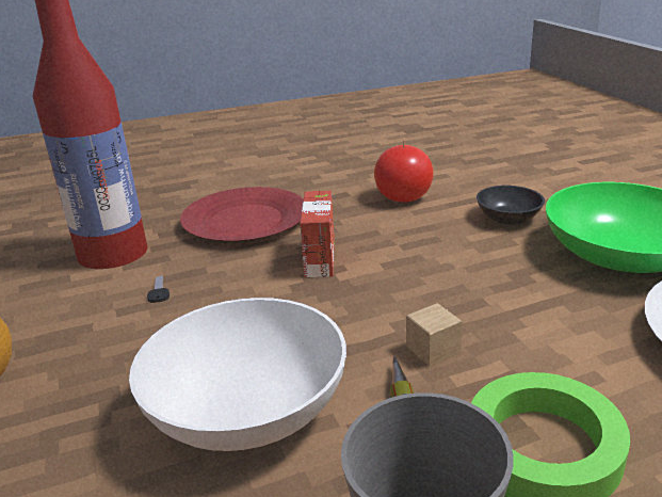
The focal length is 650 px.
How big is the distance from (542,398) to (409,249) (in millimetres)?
286

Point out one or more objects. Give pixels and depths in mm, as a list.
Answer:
- bowl (239,372): 558 mm

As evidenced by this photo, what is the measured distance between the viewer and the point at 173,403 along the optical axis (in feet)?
1.695

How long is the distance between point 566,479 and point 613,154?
2.301 feet

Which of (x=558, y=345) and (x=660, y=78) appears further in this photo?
(x=660, y=78)

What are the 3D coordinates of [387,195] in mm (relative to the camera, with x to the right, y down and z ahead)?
(73, -68, 840)

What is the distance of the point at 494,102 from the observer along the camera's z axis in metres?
1.246

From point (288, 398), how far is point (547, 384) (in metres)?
0.204

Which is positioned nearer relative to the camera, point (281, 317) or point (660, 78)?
point (281, 317)

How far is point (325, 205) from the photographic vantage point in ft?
2.305

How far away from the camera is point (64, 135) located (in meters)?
0.670

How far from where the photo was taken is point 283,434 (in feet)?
1.484

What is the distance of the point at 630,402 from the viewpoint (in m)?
0.499

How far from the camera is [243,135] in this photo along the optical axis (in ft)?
3.702

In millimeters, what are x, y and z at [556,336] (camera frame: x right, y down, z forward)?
(206, 81, 581)

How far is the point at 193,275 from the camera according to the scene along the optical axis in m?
0.717

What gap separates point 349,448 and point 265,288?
1.130 feet
